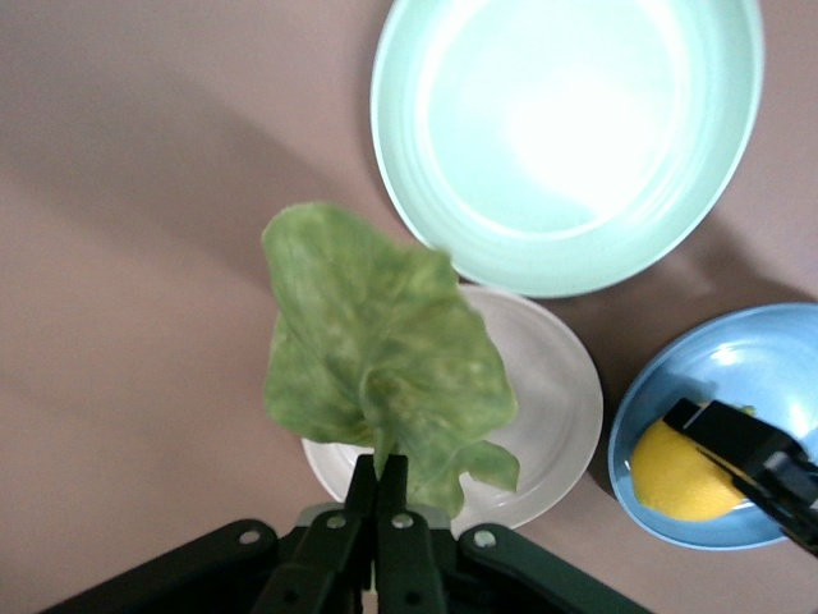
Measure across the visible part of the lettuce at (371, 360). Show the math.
Physical size ≈ 7.7 cm
Opposite edges: (270, 362), (502, 358)
Apparent size = √((502 − 270)² + (362 − 358)²) = 232 px
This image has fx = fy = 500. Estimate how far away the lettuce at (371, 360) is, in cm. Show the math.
Depth = focal length × physical size / apparent size = 500 × 7.7 / 232 = 16.6 cm
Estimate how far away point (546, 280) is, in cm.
28.9
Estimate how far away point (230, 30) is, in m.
0.256
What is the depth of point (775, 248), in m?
0.303
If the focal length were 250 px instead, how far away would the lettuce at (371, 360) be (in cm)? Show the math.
Depth = focal length × physical size / apparent size = 250 × 7.7 / 232 = 8.3 cm
